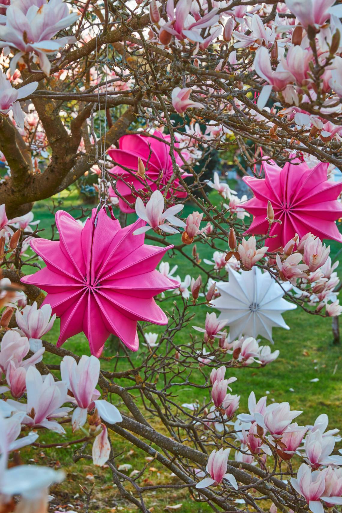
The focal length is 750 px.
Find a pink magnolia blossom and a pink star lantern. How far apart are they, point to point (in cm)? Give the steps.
Pink magnolia blossom: at (86, 390), depth ≈ 95.2 cm
Pink star lantern: at (100, 278), depth ≈ 116.7 cm
Gap in the image plane ≈ 13.5 cm
Depth gap = 116.7 - 95.2 = 21.5 cm
Total distance = sqrt(gap in the image plane^2 + depth gap^2) = sqrt(13.5^2 + 21.5^2) = 25.4 cm
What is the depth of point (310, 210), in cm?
137.1
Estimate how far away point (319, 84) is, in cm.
95.5
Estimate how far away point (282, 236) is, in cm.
138.3
